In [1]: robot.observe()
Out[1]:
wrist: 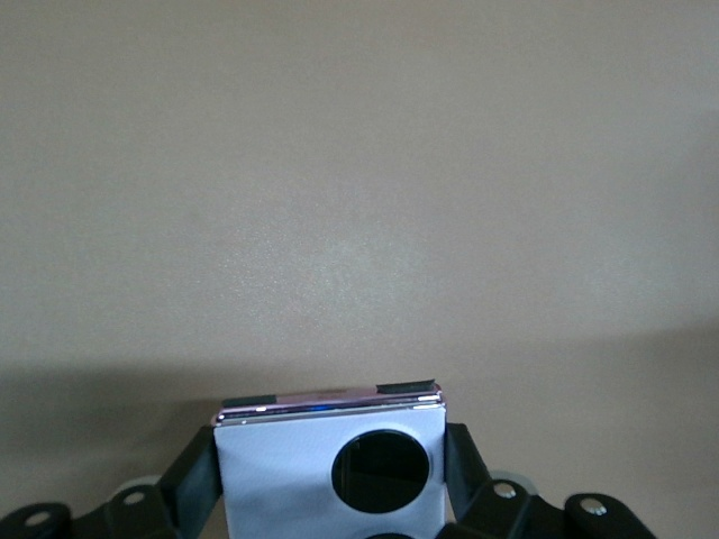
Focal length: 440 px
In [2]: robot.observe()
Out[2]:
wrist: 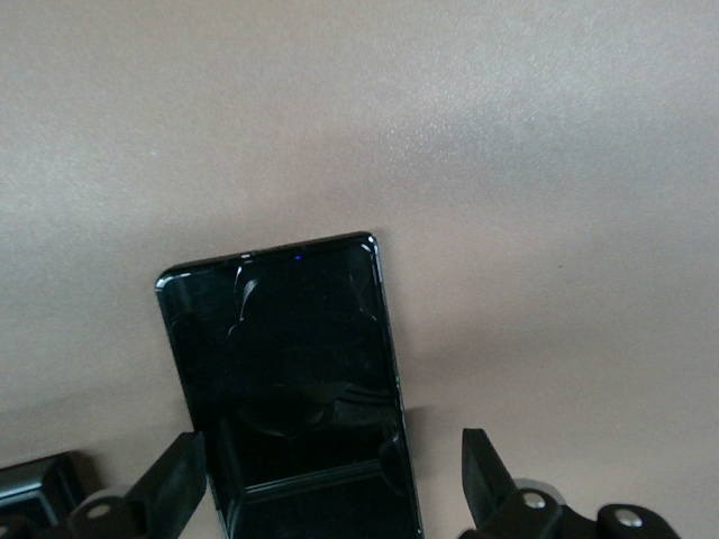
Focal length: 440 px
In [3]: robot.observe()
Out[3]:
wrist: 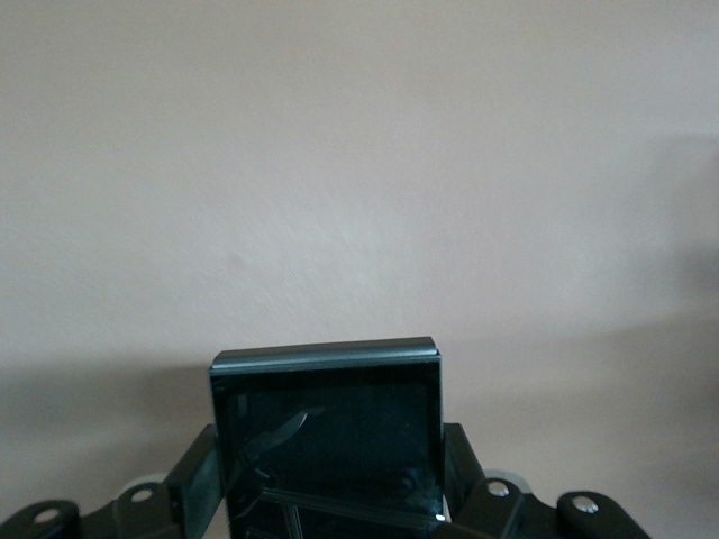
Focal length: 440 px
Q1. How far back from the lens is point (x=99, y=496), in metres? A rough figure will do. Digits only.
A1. 0.20

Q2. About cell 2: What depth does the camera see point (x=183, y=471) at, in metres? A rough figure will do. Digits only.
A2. 0.13

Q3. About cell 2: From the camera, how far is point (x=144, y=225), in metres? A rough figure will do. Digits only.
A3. 0.14

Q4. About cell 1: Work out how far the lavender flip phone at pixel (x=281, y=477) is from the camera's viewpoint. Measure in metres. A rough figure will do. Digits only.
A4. 0.14

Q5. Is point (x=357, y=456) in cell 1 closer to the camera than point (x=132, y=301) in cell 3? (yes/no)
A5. Yes

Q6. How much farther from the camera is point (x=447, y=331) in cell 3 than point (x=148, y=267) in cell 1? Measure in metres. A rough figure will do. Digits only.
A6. 0.08

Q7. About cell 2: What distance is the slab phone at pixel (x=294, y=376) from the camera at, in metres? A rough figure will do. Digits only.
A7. 0.15

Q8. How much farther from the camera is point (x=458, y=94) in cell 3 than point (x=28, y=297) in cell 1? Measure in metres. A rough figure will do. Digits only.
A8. 0.11

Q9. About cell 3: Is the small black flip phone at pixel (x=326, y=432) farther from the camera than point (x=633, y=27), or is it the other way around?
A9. point (x=633, y=27)

